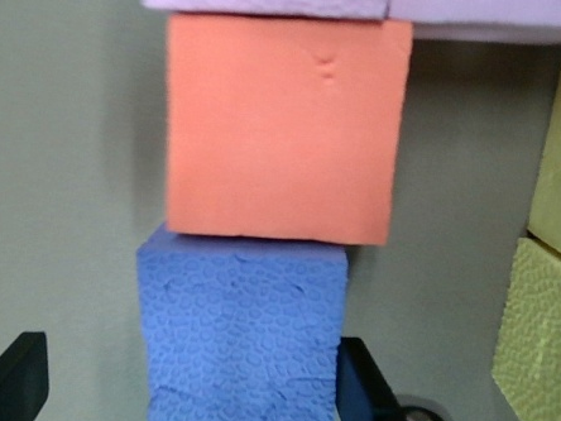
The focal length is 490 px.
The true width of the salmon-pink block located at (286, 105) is 59 millimeters.
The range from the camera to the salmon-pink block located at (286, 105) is 126 millimeters.
